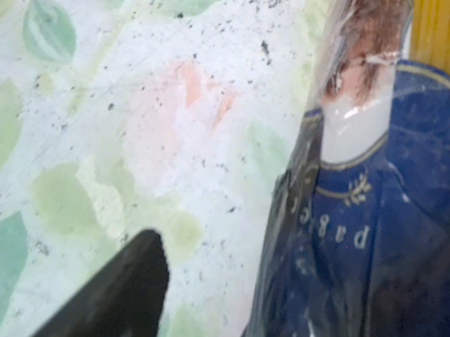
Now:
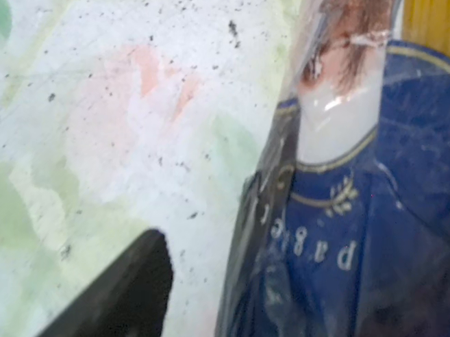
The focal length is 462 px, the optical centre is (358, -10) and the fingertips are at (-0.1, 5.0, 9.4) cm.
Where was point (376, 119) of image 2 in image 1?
[386, 125]
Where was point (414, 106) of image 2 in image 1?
[419, 115]
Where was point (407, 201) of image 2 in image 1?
[412, 194]
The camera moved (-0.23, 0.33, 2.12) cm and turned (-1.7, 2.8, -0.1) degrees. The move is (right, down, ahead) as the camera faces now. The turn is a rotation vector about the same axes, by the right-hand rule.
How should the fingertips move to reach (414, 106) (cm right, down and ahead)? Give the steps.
Match in image 1: (419, 115)
Lens distortion: small
Corrected for the turn = (419, 115) rotated by (1.7, -2.8, 0.1) degrees = (396, 100)
Parallax in x = 396 - 414 = -18 px
Pixels from centre = 396 - 358 = 38 px
Depth = (focal length * move right - pixels from centre * move ahead) / parallax = (462 * (-0.23) - 38 * 2.12) / (-18) = (-106.26 - 80.56) / (-18) = -186.82 / (-18) = 10.4 cm
Right of the camera ~ 1.3 cm
Down from the camera ~ 2.4 cm
Offset = (right, down, depth) - fingertips = (1.3, 2.4, 10.4) - (-0.1, 5.0, 9.4) = (1.4, -2.6, 1.0) cm
Between the fingers? no
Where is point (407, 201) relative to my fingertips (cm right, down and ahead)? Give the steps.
Match in image 1: (412, 194)
Lens distortion: small
Corrected for the turn = (412, 194) rotated by (1.7, -2.8, 0.1) degrees = (388, 177)
Parallax in y = 177 - 201 = -24 px
Pixels from centre = 177 - (-10) = 187 px
Depth = (focal length * move down - pixels from centre * move ahead) / parallax = (462 * 0.33 - 187 * 2.12) / (-24) = (152.46 - 396.44) / (-24) = -243.98 / (-24) = 10.2 cm
Right of the camera ~ 1.1 cm
Down from the camera ~ 4.3 cm
Offset = (right, down, depth) - fingertips = (1.1, 4.3, 10.2) - (-0.1, 5.0, 9.4) = (1.2, -0.7, 0.8) cm
Between the fingers? maybe
